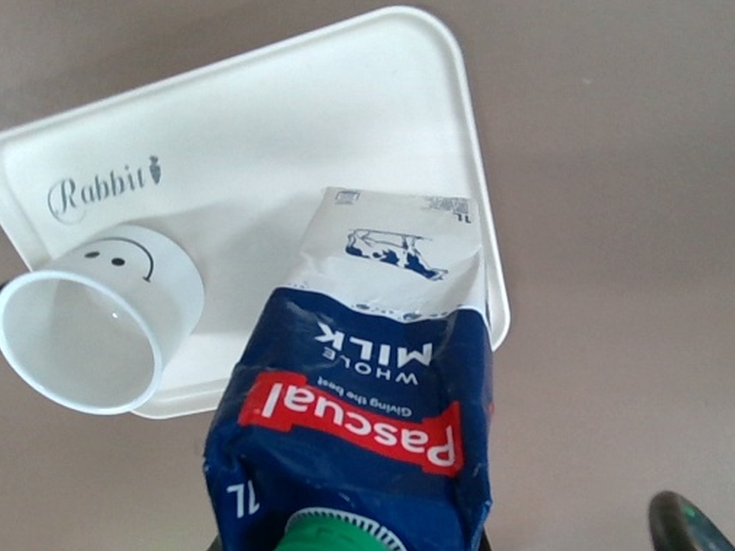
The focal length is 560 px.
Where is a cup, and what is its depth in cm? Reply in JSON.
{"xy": [89, 332], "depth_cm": 35.5}
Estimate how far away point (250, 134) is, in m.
0.326
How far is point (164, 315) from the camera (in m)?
0.323
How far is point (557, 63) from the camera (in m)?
0.296
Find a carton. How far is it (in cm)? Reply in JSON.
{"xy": [358, 412], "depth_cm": 13.0}
